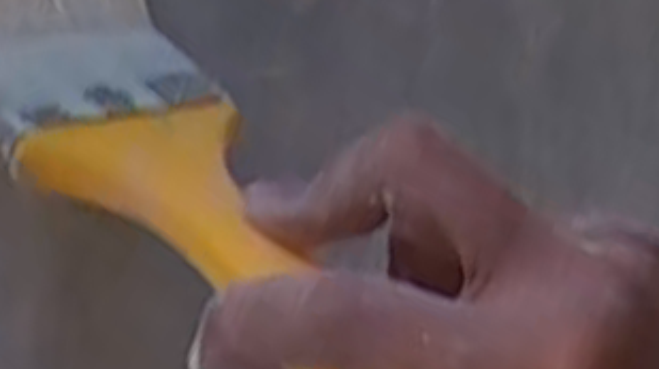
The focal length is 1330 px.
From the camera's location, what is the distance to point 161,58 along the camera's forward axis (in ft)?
1.087

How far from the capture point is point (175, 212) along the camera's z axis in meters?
0.288

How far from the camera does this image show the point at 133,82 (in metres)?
0.320

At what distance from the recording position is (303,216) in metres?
0.267

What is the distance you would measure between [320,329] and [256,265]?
0.033m

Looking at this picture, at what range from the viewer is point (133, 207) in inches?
11.48

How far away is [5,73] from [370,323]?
0.116 meters

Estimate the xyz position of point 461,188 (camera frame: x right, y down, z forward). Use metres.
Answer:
(0.025, 0.001, 0.251)

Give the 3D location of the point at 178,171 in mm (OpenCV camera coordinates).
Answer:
(-33, -3, 294)

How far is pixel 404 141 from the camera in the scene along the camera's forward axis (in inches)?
9.79

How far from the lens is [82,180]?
0.293m

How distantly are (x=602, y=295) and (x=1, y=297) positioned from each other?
167 mm

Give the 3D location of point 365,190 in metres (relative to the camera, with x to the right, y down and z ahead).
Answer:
(0.007, 0.001, 0.257)

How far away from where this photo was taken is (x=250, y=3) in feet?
1.365

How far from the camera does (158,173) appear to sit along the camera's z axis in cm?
29.1
